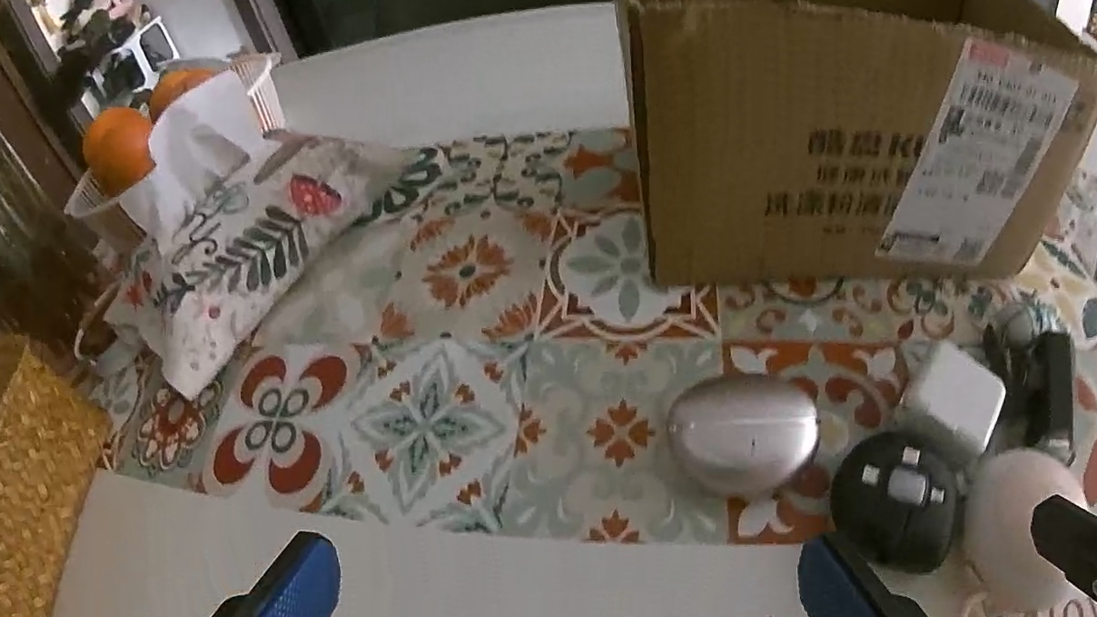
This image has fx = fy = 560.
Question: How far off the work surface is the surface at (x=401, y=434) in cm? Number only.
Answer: 0.0

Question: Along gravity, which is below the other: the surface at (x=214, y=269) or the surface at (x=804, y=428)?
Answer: surface at (x=804, y=428)

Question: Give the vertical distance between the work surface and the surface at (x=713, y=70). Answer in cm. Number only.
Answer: 12.7

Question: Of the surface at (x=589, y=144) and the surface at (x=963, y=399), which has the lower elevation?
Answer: surface at (x=589, y=144)

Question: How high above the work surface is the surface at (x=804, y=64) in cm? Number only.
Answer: 13.0

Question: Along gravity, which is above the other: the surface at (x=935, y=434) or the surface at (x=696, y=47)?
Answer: surface at (x=696, y=47)

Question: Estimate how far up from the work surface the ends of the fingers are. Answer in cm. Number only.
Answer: 9.6

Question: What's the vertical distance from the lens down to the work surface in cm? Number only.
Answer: 22.3

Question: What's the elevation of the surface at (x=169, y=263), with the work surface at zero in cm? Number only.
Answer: 6.9

